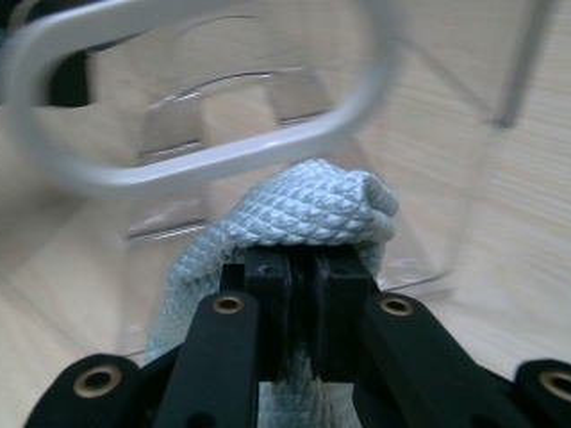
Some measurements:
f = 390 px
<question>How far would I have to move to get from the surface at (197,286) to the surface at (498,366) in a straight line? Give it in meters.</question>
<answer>0.115 meters</answer>
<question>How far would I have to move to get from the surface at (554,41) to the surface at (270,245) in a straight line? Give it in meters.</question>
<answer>0.327 meters</answer>
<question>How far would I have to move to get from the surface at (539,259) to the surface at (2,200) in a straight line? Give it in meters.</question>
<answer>0.327 meters</answer>
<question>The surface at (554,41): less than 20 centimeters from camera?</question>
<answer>No</answer>
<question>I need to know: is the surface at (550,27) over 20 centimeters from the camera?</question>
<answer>Yes</answer>
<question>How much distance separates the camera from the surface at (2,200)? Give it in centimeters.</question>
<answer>26.3 centimeters</answer>
